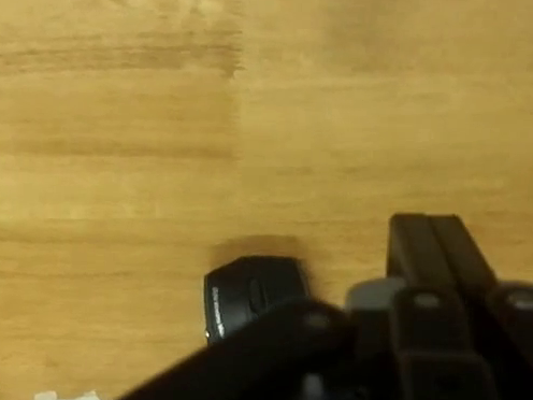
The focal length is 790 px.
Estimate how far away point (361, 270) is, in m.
0.45
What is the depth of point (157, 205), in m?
0.44
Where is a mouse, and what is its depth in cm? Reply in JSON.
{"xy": [255, 284], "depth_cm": 42.9}
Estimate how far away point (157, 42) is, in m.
0.43
